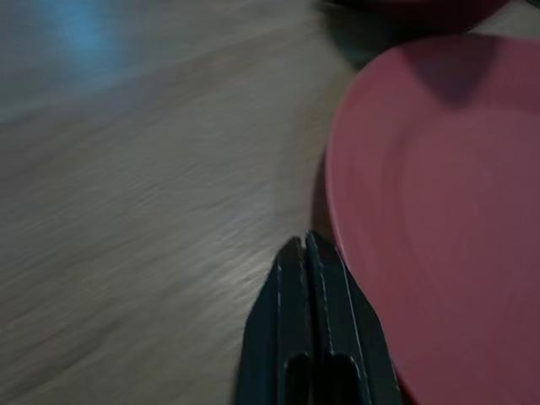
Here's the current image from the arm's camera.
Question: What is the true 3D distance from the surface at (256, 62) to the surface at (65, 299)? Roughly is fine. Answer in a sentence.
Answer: Measured in 3D, the distance from the surface at (256, 62) to the surface at (65, 299) is 131 millimeters.

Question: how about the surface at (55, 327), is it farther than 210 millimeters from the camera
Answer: Nope

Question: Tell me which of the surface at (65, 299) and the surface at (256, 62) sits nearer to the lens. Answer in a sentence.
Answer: Between the surface at (65, 299) and the surface at (256, 62), the one that comes first in depth is the surface at (65, 299).

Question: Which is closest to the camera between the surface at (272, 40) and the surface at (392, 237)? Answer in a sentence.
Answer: The nearer to the camera, of the surface at (272, 40) and the surface at (392, 237), is the surface at (392, 237).

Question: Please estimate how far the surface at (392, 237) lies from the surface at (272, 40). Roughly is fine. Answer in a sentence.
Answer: The real-world distance between the surface at (392, 237) and the surface at (272, 40) is approximately 126 millimeters.

